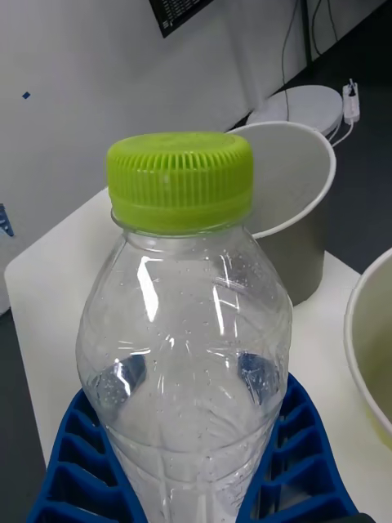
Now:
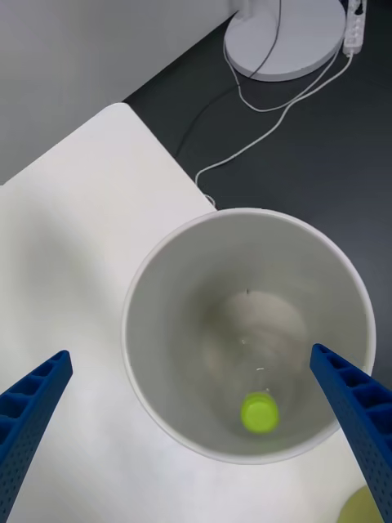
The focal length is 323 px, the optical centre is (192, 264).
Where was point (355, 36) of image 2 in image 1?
[352, 110]
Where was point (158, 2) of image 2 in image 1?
[191, 108]
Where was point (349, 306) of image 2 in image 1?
[321, 158]
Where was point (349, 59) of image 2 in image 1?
[350, 126]
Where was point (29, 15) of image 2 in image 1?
[100, 124]
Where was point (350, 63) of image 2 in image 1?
[352, 128]
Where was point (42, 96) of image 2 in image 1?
[104, 180]
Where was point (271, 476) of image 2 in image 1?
[305, 367]
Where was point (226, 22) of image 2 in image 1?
[246, 118]
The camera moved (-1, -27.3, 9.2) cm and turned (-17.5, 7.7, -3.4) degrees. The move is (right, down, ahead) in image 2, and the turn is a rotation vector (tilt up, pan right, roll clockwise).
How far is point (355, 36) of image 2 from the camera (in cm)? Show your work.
Same point in image 1: (352, 110)
Lens distortion: small
Corrected for the turn = (352, 110) rotated by (17.5, -7.7, 3.4) degrees = (342, -9)
Disparity in y = -9 - 36 = -45 px
Pixels from centre = -9 - 264 = -273 px
Depth = (focal length * move down - pixels from centre * move ahead) / disparity = (323 * (-27.3) - (-273) * 9.2) / (-45) = (-8817.9 - (-2511.6)) / (-45) = -6306.3 / (-45) = 140.1 cm
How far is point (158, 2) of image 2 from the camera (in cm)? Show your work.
Same point in image 1: (191, 108)
Lens distortion: too large to triangulate
Depth by eye ≈ 138.4 cm
